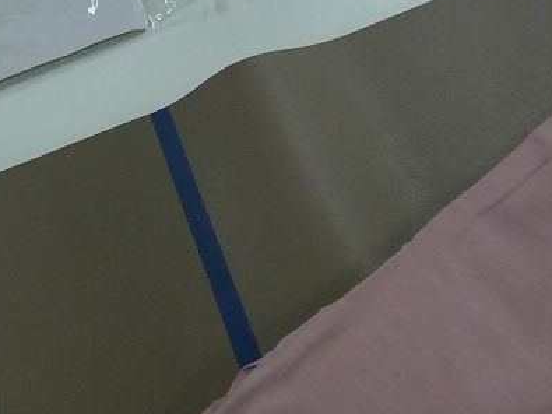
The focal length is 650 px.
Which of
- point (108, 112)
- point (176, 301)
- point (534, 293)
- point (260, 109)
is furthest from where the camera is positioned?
point (108, 112)

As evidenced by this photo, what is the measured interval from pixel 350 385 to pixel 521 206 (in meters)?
0.106

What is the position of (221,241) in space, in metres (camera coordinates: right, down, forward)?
(-0.024, 0.015, 0.289)

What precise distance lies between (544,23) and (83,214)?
24.2 centimetres

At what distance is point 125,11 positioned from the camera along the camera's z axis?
507 mm

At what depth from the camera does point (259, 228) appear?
11.39 inches

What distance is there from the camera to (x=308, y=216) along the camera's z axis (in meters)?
0.289

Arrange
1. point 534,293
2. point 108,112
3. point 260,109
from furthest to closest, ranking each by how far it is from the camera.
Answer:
point 108,112 > point 260,109 > point 534,293

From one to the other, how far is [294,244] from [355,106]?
76mm

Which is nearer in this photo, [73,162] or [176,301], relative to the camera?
[176,301]

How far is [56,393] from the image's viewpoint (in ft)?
0.880

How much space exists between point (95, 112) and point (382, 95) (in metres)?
0.237

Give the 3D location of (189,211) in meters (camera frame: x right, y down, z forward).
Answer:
(-0.040, 0.002, 0.298)

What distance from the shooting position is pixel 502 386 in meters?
0.245

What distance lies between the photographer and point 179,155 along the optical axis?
0.313 meters

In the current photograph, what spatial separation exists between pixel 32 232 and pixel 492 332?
20.8 cm

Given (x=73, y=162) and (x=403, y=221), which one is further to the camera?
(x=73, y=162)

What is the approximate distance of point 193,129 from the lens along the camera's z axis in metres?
0.319

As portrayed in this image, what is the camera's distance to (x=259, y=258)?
0.283m

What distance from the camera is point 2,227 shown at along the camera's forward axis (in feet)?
1.014

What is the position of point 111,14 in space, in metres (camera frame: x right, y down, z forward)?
(-0.129, -0.150, 0.507)

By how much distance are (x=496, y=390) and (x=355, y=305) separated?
6.2 centimetres

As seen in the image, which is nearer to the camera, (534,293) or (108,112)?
(534,293)
